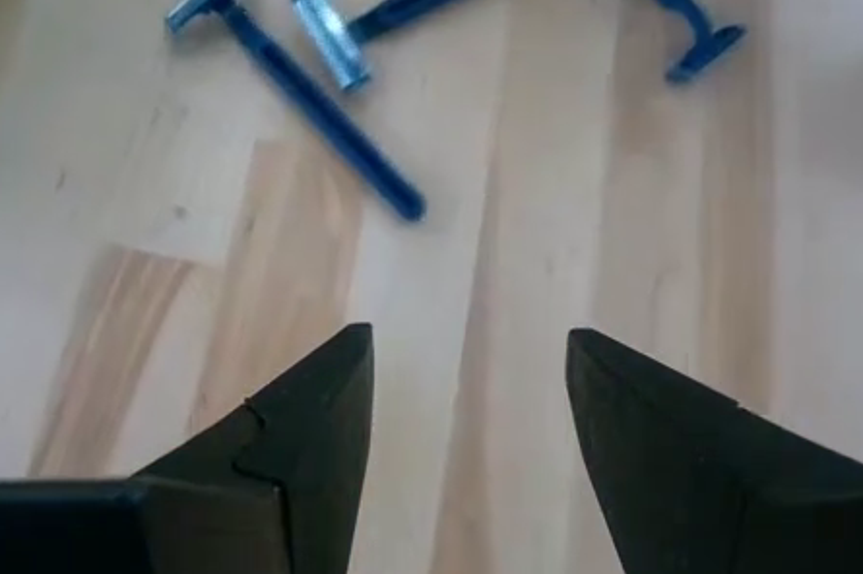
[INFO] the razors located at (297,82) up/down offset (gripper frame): Up by 32 mm
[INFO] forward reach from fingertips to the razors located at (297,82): 135 mm
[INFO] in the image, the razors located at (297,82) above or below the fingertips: Above
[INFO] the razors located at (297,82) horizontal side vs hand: Left
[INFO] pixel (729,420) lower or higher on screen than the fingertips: Lower
